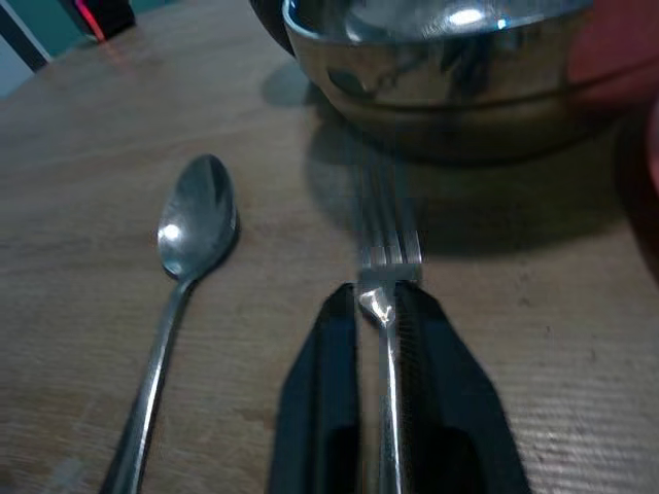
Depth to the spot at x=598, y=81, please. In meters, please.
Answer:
Its depth is about 0.112 m.
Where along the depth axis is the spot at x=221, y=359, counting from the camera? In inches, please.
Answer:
Somewhere near 5.0 in.
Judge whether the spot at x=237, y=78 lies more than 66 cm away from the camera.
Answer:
no
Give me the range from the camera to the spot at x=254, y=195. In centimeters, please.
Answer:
That's 17.7 cm.
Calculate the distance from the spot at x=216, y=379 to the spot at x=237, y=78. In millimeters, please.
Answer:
About 222 mm apart.
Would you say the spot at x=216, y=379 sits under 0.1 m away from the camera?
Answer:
no
